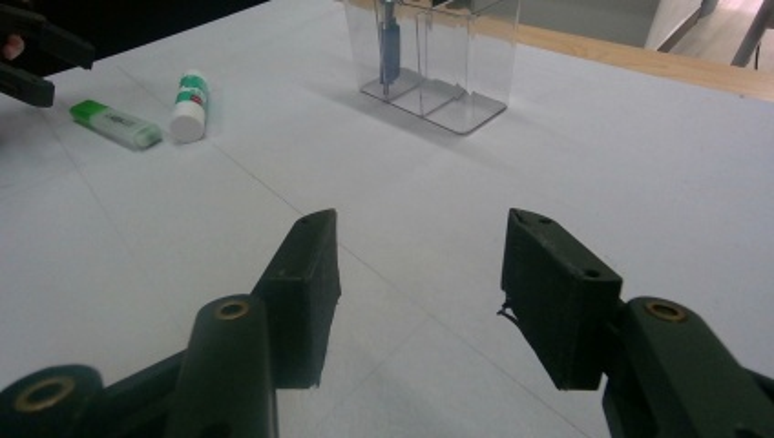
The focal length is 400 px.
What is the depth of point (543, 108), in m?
0.313
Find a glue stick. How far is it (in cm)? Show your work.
Position in the image: (188, 114)
Opposite edges: (176, 104), (206, 107)
Apparent size = √((206 − 176)² + (107 − 104)²) = 30 px
Physical size ≈ 2.4 cm
Distance from the camera = focal length × physical size / apparent size = 400 × 2.4 / 30 = 32.0 cm
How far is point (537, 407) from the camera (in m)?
0.157
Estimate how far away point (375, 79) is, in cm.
33.7
